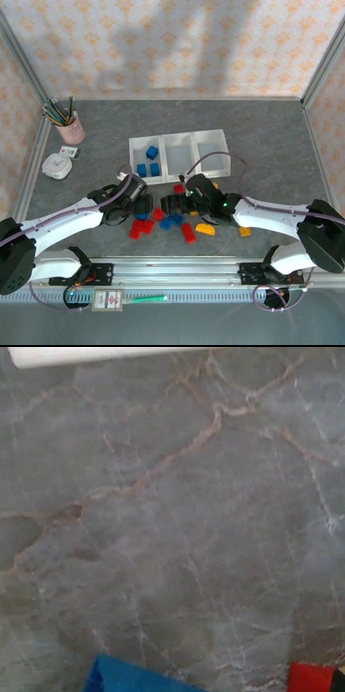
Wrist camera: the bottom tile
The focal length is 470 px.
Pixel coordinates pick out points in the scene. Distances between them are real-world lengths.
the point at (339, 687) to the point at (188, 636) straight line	6.7cm.
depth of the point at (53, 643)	13.9cm.
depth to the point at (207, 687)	14.9cm.
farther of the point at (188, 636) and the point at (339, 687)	The point at (188, 636).
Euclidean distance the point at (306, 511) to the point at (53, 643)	9.2cm.
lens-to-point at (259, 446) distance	15.6cm.
